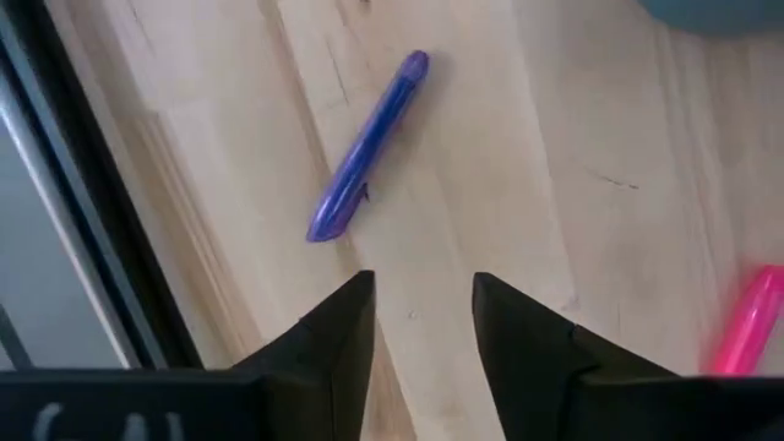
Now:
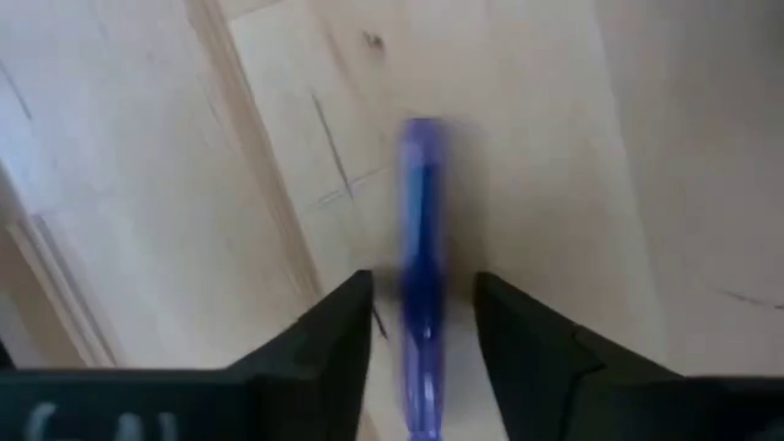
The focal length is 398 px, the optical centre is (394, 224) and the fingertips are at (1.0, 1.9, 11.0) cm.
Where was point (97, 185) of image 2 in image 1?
[191, 92]
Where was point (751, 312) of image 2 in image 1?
[613, 191]
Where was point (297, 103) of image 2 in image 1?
[314, 42]
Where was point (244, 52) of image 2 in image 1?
[283, 10]
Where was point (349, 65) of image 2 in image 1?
[348, 16]
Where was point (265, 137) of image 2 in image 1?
[295, 63]
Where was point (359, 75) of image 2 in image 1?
[354, 23]
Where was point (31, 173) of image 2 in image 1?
[150, 78]
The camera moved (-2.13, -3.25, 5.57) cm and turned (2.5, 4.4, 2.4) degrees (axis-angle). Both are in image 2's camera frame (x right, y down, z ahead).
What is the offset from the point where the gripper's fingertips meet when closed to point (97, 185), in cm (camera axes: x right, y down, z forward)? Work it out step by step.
In image 1: (191, 92)
Lens distortion: small
With the camera's turn undone = (191, 92) rotated by (-2.5, -4.4, -2.4) degrees = (149, 115)
Shift in y = 115 - 185 = -70 px
Pixels from centre = 115 - 224 = -109 px
Depth = (focal length * move down - pixels from centre * move ahead) / shift = (398 * (-3.25) - (-109) * 5.57) / (-70) = (-1293.5 - (-607.13)) / (-70) = -686.37 / (-70) = 9.8 cm
Right of the camera = (x - centre x) * depth / focal length = (97 - 394) * 9.8 / 398 = -7.3 cm
Down from the camera = (y - centre y) * depth / focal length = (185 - 224) * 9.8 / 398 = -1.0 cm
From the fingertips = (right, down, depth) - fingertips = (-7.3, -1.0, 9.8) - (1.0, 1.9, 11.0) = (-8.3, -2.9, -1.2) cm
Would the fingertips close on that exact spot? no
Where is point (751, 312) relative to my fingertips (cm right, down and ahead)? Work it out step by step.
In image 1: (613, 191)
Lens distortion: small
With the camera's turn undone = (613, 191) rotated by (-2.5, -4.4, -2.4) degrees = (573, 201)
Shift in x = 573 - 751 = -178 px
Pixels from centre = 573 - 394 = 179 px
Depth = (focal length * move right - pixels from centre * move ahead) / shift = (398 * (-2.13) - 179 * 5.57) / (-178) = (-847.74 - 997.03) / (-178) = -1844.77 / (-178) = 10.4 cm
Right of the camera: about 9.5 cm
Down from the camera: about 2.3 cm
From the fingertips = (right, down, depth) - fingertips = (9.5, 2.3, 10.4) - (1.0, 1.9, 11.0) = (8.5, 0.4, -0.6) cm
Would the fingertips close on that exact spot? no
